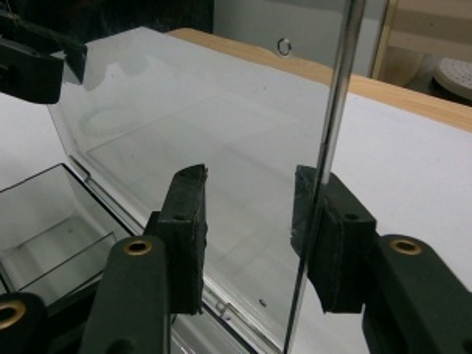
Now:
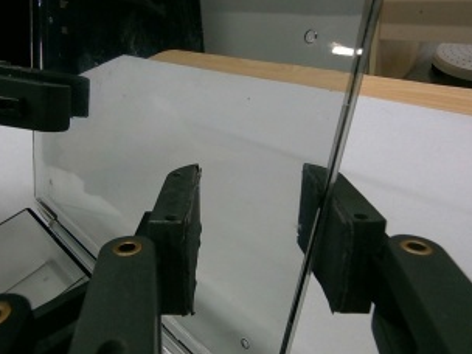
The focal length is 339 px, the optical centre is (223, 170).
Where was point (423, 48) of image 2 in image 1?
[426, 61]
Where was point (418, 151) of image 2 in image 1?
[418, 158]
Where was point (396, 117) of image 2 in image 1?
[402, 124]
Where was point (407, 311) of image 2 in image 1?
on the gripper
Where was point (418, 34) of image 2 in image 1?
[424, 46]
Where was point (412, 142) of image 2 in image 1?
[414, 149]
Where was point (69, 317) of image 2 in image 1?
on the gripper
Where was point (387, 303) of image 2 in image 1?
on the gripper
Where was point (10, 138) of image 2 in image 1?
hidden
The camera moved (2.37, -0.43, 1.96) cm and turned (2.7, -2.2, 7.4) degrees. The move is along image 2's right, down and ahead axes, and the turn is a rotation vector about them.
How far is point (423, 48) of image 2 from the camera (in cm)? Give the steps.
Match in image 1: (426, 61)
Lens distortion: small
Without the rotation = (426, 61) rotated by (-2.7, 2.2, -7.4) degrees = (426, 50)
Parallax in x = 426 - 423 = 3 px, too small to triangulate
Estimated depth ≈ 169.3 cm
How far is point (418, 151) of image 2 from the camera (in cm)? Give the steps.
Match in image 1: (418, 158)
Lens distortion: small
Without the rotation = (418, 158) rotated by (-2.7, 2.2, -7.4) degrees = (433, 147)
Parallax in x = 433 - 418 = 15 px
Pixels from centre = 433 - 223 = 210 px
Depth = (focal length * move right - pixels from centre * move ahead) / parallax = (339 * 2.37 - 210 * 1.96) / 15 = (803.43 - 411.6) / 15 = 391.83 / 15 = 26.1 cm
